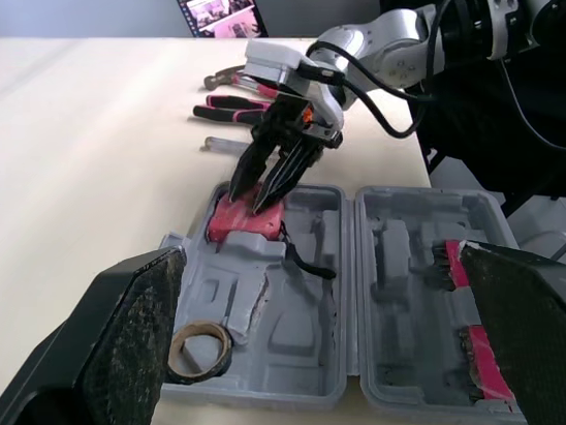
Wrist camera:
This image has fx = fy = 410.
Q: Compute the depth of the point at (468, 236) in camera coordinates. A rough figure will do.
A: The depth of the point at (468, 236) is 13 in.
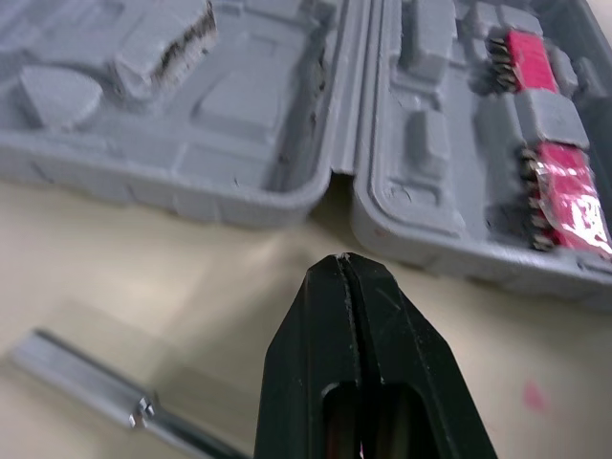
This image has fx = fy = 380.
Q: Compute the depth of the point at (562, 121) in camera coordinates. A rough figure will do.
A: The depth of the point at (562, 121) is 6 in.
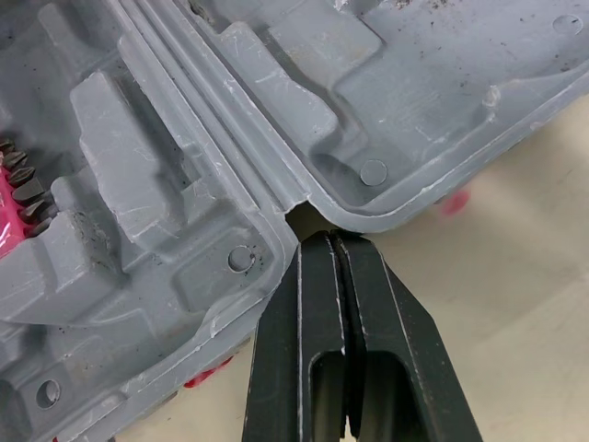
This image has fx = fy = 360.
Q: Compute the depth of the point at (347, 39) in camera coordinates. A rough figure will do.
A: The depth of the point at (347, 39) is 4 in.
